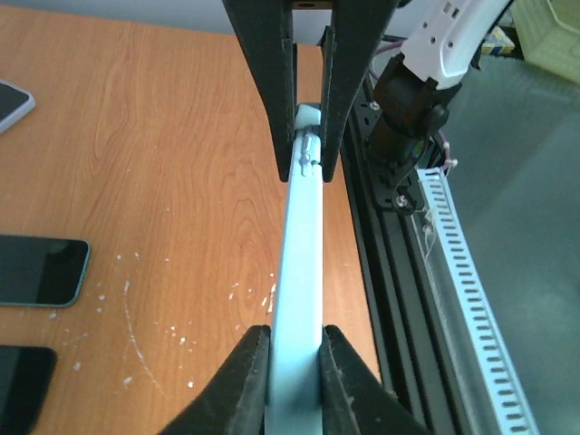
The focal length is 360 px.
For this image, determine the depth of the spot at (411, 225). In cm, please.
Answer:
46.2 centimeters
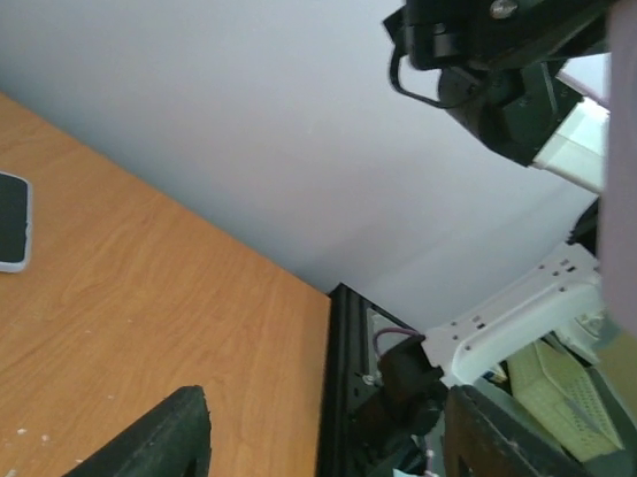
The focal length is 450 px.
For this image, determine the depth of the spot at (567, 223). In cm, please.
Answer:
74.9 centimeters
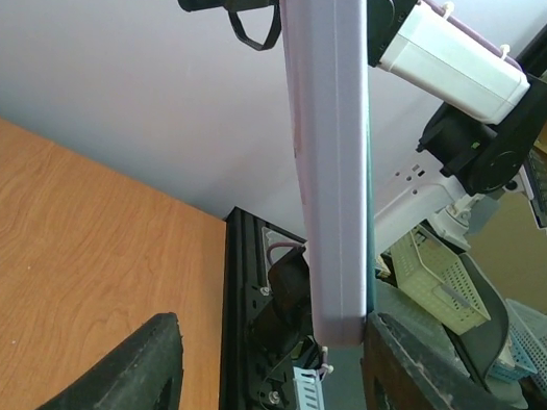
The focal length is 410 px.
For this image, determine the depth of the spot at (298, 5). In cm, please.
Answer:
6.7 centimeters
